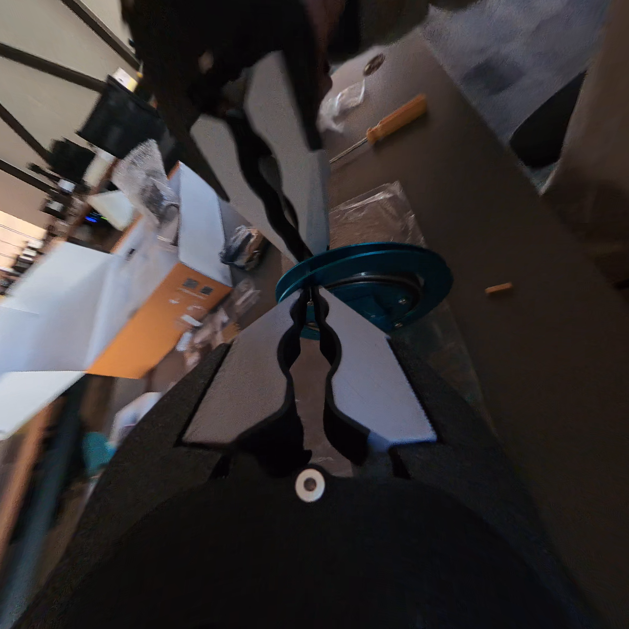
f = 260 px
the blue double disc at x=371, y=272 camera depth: 5.9 inches.
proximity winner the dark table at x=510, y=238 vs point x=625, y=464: Point x=625, y=464.
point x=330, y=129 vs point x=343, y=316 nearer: Point x=343, y=316.
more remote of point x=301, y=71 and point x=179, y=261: Point x=179, y=261.
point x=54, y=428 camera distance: 38.3 inches.
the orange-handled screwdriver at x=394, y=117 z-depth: 12.0 inches.
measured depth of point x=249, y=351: 3.5 inches.
